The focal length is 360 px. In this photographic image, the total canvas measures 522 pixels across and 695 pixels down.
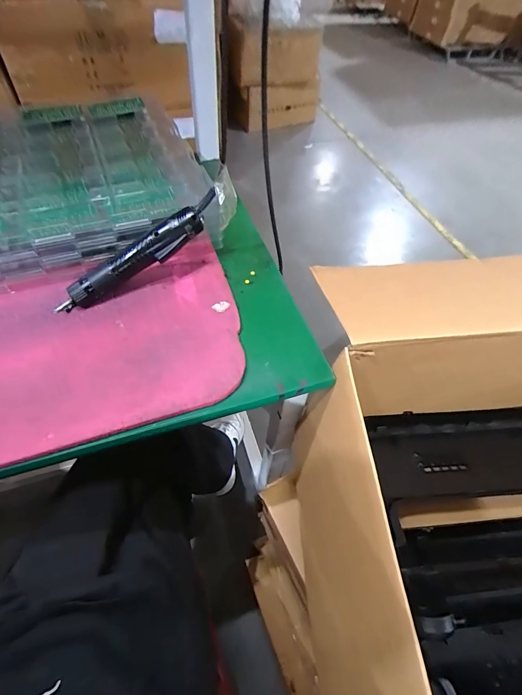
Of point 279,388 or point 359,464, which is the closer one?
point 359,464

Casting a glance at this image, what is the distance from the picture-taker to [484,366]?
20.84 inches

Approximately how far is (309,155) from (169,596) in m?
2.54

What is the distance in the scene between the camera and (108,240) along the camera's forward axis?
0.50m

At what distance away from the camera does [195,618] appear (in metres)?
0.44

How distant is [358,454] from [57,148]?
0.69 meters

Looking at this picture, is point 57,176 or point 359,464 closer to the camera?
point 359,464

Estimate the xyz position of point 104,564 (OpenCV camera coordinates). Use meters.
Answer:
(-0.199, 0.277, 0.460)

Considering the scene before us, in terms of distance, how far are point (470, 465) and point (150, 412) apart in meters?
0.56

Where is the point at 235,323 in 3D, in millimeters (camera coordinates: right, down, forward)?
(-35, -32, 483)

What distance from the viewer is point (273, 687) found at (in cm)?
76.6

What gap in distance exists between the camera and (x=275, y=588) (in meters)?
0.78

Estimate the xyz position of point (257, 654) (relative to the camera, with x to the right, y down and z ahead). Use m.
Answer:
(-0.008, 0.698, 0.821)

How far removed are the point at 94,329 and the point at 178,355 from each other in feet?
0.37

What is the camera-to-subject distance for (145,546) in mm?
495

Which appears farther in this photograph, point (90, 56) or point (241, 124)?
point (241, 124)

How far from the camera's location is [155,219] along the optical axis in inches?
19.75

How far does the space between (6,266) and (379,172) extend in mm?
2407

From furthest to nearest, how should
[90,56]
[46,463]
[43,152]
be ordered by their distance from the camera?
[90,56] → [43,152] → [46,463]

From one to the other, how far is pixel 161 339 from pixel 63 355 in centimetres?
11.4

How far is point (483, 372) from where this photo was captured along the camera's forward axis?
1.797 feet

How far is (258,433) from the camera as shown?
1.24 metres

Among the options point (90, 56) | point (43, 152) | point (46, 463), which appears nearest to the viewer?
point (46, 463)
